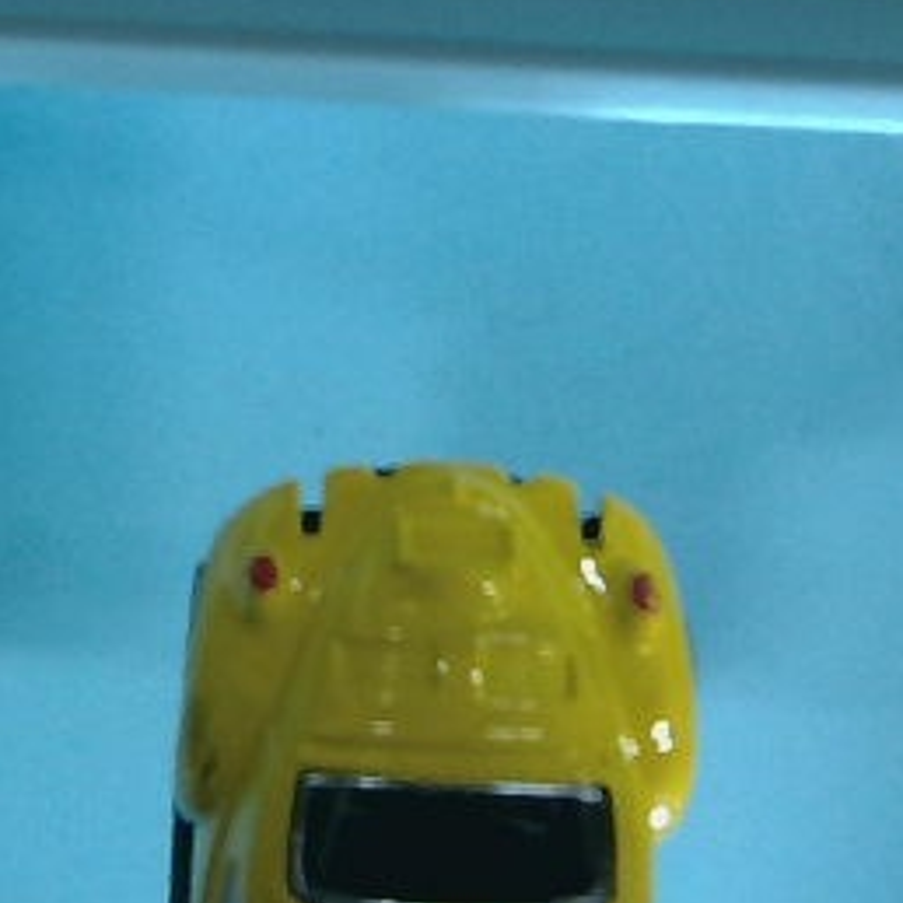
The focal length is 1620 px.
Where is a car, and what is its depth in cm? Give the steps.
Position in the image: (435, 740)
Edge pixels: (176, 766), (694, 766)
Size in the image = 694 - 176 = 518 px
Actual size ~ 4.6 cm
Depth = focal length * actual size / size in the image = 1620 * 4.6 / 518 = 14.4 cm
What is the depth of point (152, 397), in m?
0.260
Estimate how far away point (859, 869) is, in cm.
28.9
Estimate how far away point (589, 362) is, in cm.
25.7
